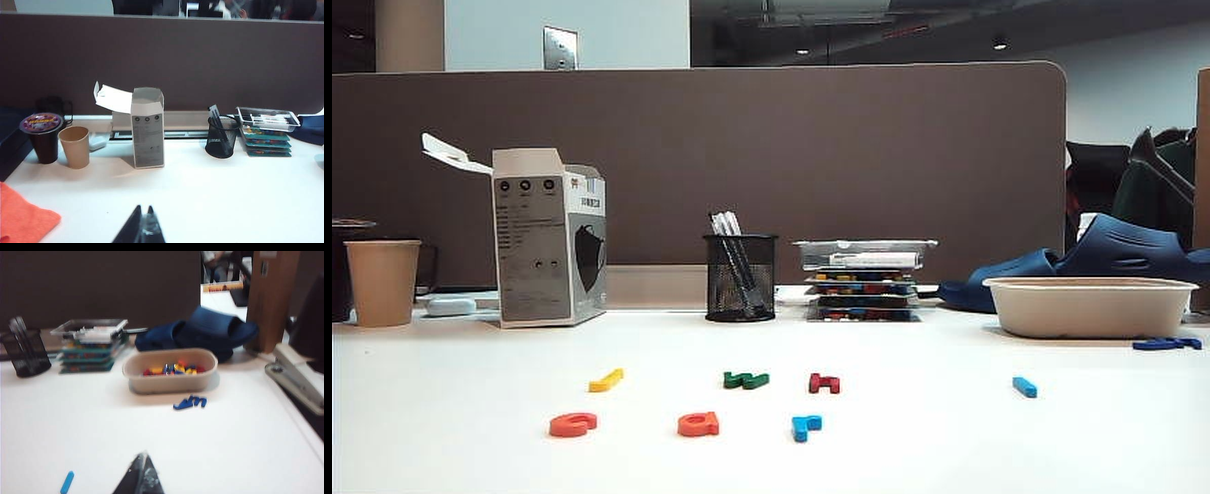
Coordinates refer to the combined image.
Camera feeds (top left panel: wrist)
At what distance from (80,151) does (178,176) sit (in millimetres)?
258

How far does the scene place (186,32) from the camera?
2.293 ft

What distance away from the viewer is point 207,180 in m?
0.585

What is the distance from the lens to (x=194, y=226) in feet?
1.533

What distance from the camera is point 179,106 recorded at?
2.713 ft

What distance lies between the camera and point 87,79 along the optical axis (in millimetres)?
751

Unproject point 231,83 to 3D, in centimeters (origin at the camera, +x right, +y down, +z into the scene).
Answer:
(22.7, -13.4, 79.9)

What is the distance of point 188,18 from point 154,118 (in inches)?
13.63

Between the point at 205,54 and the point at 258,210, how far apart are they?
479 mm

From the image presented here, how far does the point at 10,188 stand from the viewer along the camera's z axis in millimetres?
528

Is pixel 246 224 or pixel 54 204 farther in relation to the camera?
pixel 54 204

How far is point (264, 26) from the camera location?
711 mm

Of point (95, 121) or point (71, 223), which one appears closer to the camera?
point (71, 223)

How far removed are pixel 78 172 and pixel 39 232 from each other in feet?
0.601

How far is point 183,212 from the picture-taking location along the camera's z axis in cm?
49.6

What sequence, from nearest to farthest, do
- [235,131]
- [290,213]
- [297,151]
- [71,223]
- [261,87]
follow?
[71,223], [290,213], [235,131], [297,151], [261,87]

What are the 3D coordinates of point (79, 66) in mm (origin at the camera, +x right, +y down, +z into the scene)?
(-273, -176, 727)
